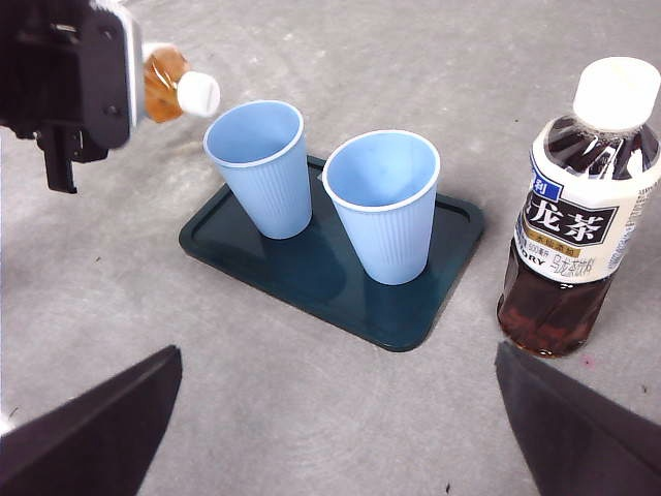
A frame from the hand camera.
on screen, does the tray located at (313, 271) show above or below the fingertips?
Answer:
above
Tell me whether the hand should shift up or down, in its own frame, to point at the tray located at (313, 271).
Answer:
down
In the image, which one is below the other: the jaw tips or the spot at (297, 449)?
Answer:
the spot at (297, 449)
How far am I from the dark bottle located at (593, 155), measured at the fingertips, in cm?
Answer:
16.1 centimeters
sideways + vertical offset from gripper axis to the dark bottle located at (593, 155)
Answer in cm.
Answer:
right by 11.4 centimeters, then up by 3.4 centimeters
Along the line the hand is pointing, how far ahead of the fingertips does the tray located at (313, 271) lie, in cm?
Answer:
28.1 centimeters
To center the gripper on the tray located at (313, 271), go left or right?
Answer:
left
